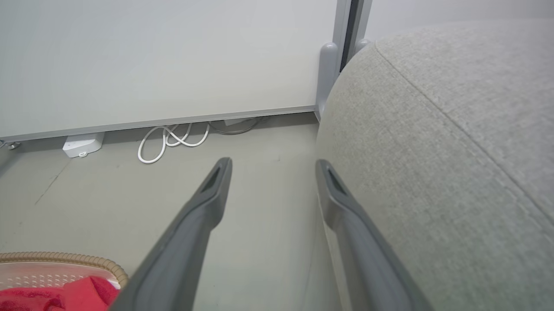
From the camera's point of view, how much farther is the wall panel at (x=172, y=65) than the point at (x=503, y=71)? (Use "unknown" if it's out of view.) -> By about 34.9 cm.
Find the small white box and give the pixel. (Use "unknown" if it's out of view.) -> (x=82, y=144)
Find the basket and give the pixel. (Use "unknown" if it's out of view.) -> (x=65, y=259)
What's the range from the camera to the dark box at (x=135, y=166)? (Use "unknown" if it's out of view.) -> unknown
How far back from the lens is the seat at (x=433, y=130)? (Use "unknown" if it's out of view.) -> The camera is 12.3 cm from the seat at (x=433, y=130).
